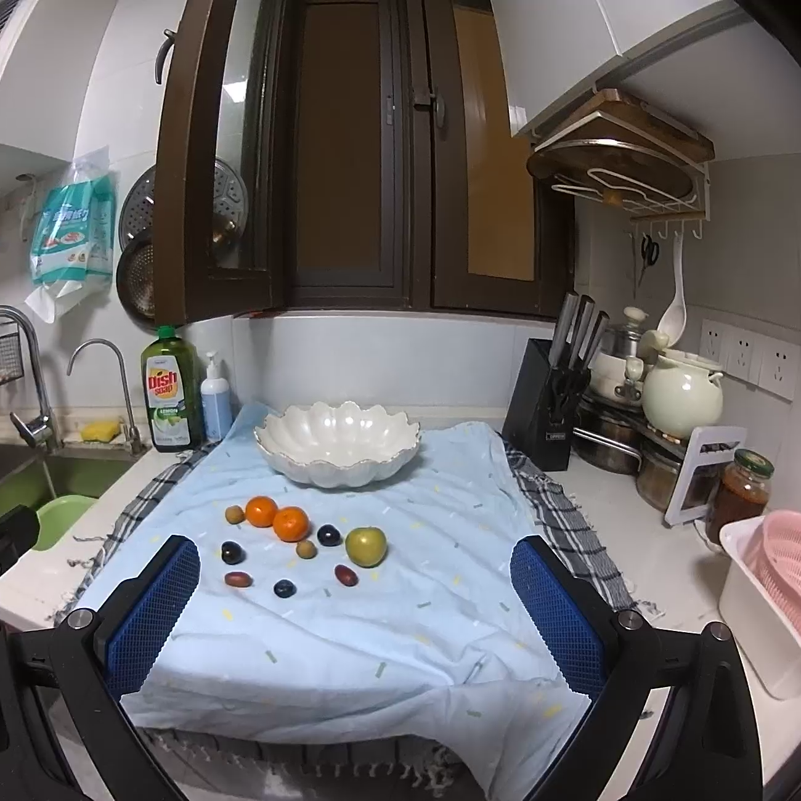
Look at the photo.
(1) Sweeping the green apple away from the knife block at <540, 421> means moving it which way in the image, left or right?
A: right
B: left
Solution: B
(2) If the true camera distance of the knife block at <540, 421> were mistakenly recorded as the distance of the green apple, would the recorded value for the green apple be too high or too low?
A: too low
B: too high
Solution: B
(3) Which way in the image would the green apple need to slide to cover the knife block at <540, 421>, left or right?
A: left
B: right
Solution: B
